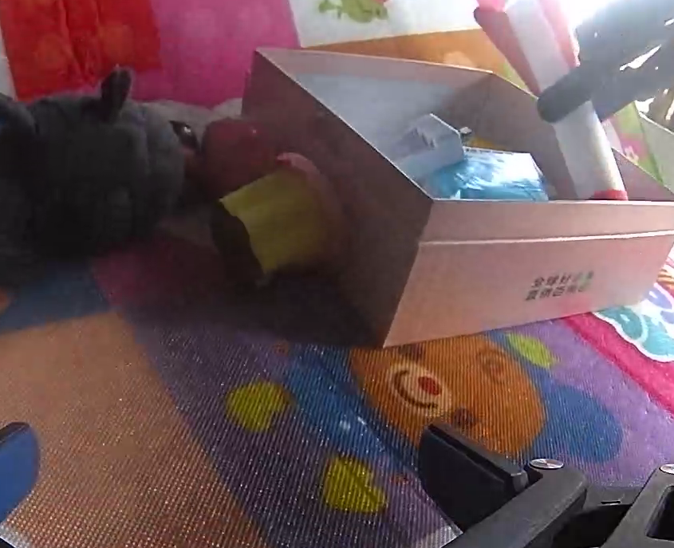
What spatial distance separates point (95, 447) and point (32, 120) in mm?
135

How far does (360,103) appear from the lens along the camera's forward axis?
15.53 inches

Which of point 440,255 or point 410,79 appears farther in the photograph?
point 410,79

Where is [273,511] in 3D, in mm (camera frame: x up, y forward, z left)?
(-70, 167, 17)

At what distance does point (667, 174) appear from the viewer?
1.57 meters

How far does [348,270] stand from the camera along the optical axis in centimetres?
26.4

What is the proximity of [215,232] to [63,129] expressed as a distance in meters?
0.08

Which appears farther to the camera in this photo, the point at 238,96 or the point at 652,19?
the point at 238,96

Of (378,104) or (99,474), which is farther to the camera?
(378,104)

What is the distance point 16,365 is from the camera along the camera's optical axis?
7.42 inches

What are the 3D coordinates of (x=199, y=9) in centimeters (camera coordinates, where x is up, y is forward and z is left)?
(17.7, 36.3, 8.6)

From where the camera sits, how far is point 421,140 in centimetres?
32.1

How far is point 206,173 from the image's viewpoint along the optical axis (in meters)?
0.30

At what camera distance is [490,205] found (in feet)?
0.73

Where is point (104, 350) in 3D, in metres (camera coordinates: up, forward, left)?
(-0.028, 0.207, 0.085)

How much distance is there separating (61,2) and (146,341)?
0.24m

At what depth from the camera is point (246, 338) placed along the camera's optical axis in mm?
231

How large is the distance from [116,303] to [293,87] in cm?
14.6

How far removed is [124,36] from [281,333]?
0.758ft

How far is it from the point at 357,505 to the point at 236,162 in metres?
0.19

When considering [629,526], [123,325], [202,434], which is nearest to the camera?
[629,526]

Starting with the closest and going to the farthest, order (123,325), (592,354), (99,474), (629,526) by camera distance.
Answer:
(629,526) < (99,474) < (123,325) < (592,354)

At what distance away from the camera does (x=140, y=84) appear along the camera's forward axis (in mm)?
352
